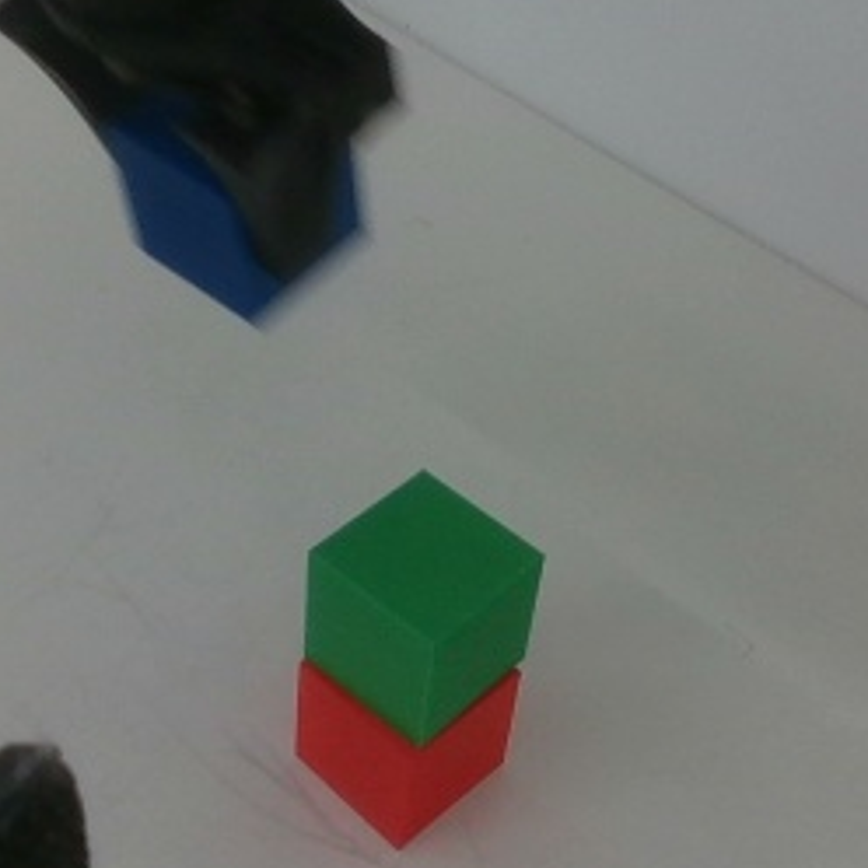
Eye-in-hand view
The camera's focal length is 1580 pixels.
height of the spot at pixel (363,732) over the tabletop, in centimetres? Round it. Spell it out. five centimetres
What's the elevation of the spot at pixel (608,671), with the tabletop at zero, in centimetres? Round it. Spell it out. zero centimetres
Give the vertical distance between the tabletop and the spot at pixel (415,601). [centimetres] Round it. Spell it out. eleven centimetres
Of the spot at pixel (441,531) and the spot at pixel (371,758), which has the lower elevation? the spot at pixel (371,758)
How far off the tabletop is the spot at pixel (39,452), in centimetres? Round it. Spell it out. zero centimetres
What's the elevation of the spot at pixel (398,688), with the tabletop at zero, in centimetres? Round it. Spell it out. eight centimetres
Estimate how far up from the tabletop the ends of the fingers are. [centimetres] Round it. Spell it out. thirty-six centimetres
